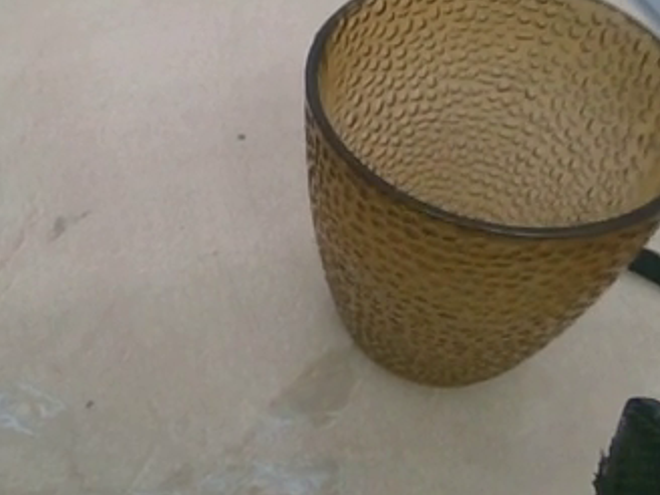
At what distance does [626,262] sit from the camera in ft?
0.499

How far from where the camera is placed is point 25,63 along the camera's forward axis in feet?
0.862

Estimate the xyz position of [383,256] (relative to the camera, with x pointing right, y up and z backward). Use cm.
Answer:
(0.9, -0.1, -15.0)

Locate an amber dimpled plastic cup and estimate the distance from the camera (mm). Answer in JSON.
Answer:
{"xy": [498, 174], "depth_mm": 209}

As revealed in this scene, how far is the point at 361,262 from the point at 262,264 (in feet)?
0.224

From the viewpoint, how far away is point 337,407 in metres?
0.198

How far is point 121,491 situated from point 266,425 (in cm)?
3.7

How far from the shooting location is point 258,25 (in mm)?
283

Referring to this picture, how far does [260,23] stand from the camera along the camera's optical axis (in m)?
0.284

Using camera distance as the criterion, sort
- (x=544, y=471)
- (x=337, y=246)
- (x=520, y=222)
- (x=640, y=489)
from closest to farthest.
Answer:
(x=640, y=489) < (x=337, y=246) < (x=544, y=471) < (x=520, y=222)

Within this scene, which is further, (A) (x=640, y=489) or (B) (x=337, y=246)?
(B) (x=337, y=246)

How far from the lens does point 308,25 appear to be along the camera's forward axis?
284 millimetres

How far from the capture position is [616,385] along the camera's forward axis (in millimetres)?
208

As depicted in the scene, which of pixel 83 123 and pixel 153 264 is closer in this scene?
pixel 153 264

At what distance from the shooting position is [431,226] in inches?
5.26

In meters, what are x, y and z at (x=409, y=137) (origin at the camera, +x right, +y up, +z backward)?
(0.020, 0.028, -0.203)

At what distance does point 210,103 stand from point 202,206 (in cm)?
4.4

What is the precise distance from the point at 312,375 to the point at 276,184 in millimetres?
63
